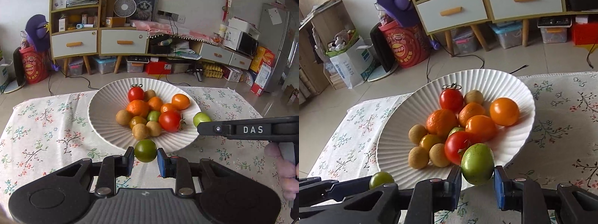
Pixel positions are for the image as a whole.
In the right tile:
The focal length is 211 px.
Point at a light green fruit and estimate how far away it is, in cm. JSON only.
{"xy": [477, 164], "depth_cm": 13.6}
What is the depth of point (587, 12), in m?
0.835
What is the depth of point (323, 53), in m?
1.257
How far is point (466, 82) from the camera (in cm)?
31.5
